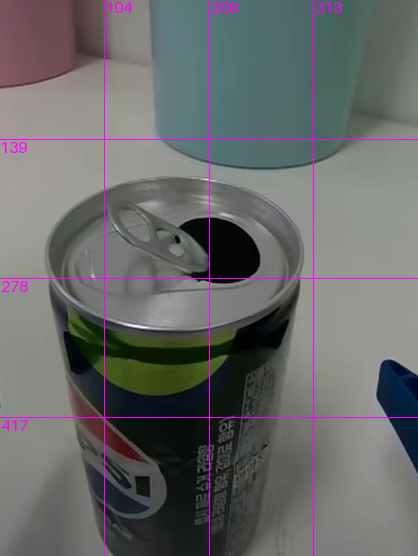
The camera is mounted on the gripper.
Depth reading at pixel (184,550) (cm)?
13.5 cm
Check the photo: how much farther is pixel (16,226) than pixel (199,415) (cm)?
18.9 cm
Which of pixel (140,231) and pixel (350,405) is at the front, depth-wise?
Pixel (140,231)
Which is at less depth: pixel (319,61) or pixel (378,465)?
Pixel (378,465)
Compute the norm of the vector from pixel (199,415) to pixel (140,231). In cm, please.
3.9 cm
